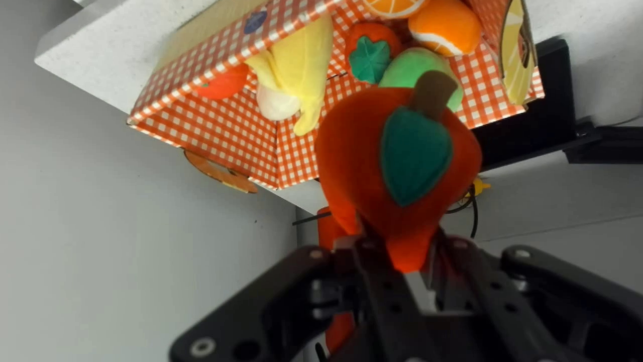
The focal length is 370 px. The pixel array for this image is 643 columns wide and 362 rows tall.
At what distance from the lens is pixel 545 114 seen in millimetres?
449

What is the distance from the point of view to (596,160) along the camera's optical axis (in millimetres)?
552

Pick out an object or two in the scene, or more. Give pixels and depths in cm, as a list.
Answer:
- red plush toy (351, 143): 14.9 cm
- yellow plush banana (301, 66): 28.1 cm

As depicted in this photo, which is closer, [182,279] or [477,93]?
[477,93]

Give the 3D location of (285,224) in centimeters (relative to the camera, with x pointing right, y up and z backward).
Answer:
(-8.6, -9.9, -84.1)

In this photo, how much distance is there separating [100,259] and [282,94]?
0.33 meters

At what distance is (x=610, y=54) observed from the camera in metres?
0.38

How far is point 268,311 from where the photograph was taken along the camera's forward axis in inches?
3.72

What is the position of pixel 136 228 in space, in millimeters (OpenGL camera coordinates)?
(-253, -63, -502)

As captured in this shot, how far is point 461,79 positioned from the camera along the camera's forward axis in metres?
0.31

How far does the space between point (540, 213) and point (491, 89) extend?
468 mm

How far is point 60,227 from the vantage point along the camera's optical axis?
41.7 cm

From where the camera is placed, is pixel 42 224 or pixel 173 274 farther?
pixel 173 274

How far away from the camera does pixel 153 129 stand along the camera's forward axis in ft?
0.94

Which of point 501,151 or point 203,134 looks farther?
point 501,151

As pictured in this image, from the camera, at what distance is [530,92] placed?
0.28 metres

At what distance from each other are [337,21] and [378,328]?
0.28 meters

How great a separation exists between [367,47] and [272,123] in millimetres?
148
